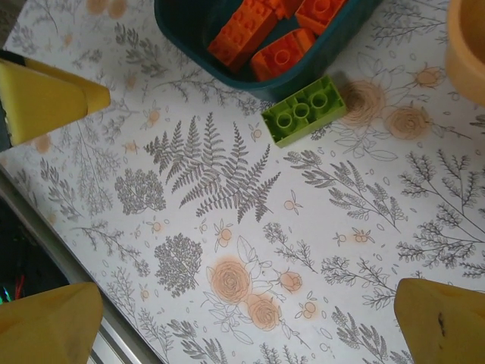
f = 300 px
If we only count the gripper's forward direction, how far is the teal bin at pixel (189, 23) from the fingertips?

Around 25.5 cm to go.

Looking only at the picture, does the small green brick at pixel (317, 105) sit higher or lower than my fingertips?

The small green brick at pixel (317, 105) is higher in the picture.

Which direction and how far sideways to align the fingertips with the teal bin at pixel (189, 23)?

Estimate: 5.3 cm left.

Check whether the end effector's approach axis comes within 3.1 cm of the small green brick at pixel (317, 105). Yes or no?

no

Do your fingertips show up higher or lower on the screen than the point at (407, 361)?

The fingertips are higher in the image.

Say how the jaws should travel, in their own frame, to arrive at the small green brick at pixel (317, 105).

Move the gripper 6.2 cm right, 2.4 cm up and 18.4 cm forward.

